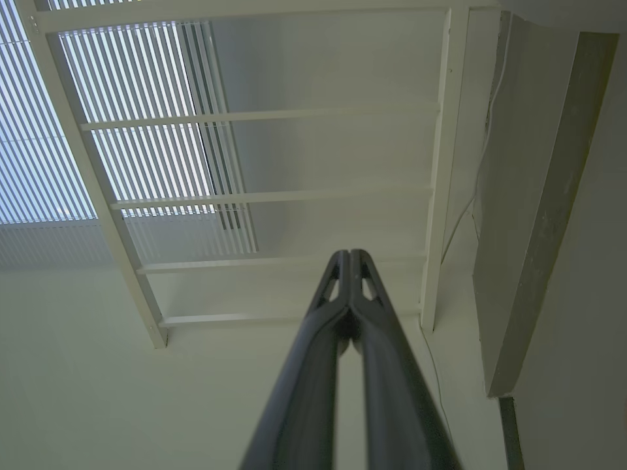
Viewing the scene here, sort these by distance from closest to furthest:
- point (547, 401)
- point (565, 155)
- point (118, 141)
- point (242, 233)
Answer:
1. point (565, 155)
2. point (547, 401)
3. point (118, 141)
4. point (242, 233)

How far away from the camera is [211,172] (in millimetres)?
958

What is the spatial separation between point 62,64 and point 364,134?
741 millimetres

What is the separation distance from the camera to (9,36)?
91.0 centimetres

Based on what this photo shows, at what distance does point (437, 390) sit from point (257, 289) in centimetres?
63.4

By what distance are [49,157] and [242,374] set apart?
0.954 metres

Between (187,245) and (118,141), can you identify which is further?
(187,245)

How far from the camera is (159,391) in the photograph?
1.013m

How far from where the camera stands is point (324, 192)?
2.575 ft

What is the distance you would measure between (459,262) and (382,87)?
1.960 feet

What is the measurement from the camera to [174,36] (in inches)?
31.18

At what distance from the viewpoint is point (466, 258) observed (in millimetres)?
1012

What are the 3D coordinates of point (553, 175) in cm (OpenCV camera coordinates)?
(47.1, -11.7, 58.3)

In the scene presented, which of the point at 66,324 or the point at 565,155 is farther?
the point at 66,324

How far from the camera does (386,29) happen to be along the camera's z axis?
0.819 metres

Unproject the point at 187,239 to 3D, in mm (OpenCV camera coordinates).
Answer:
(-441, 18, 1159)

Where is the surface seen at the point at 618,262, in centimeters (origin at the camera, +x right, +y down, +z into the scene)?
(53.3, 4.8, 50.4)

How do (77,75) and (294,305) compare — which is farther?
(294,305)

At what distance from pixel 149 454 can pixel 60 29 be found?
1.102 meters

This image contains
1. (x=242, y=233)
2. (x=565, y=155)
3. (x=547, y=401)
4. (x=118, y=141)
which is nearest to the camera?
(x=565, y=155)

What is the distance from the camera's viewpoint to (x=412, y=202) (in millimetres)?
1014

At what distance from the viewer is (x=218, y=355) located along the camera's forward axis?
3.390 ft

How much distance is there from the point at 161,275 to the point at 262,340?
40.9cm
